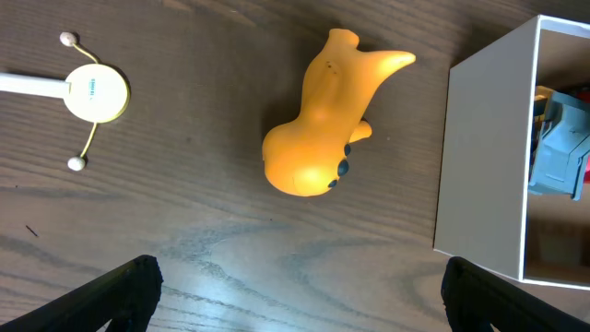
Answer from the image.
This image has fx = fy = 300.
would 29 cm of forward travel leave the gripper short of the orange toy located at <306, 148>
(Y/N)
N
